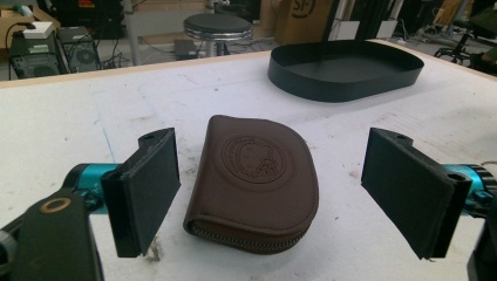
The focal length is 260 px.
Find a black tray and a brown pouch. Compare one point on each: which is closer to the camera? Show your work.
Black tray: at (333, 72), depth ≈ 44.4 cm
Brown pouch: at (252, 207), depth ≈ 15.9 cm
Compare the depths: 15.9 < 44.4
Answer: brown pouch
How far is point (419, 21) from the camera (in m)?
3.369
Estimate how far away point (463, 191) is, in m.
0.064
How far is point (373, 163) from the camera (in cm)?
10.0
